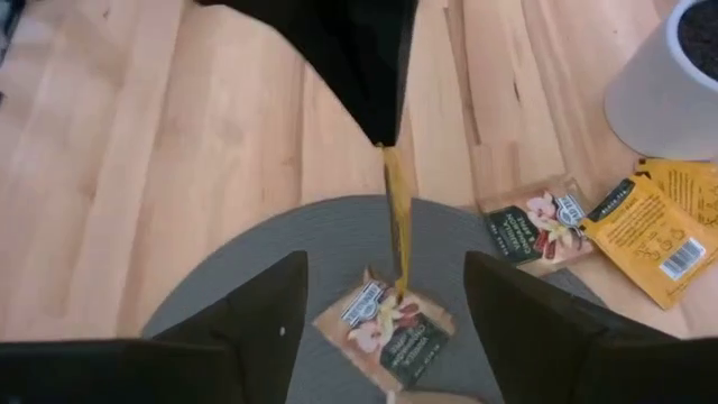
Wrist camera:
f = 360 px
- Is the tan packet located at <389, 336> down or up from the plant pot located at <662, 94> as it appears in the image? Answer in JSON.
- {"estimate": "down"}
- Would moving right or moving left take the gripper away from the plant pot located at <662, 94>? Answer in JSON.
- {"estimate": "left"}
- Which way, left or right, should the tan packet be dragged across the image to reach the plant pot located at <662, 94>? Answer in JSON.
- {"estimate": "right"}
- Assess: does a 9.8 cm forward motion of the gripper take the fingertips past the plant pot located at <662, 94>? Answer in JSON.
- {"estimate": false}
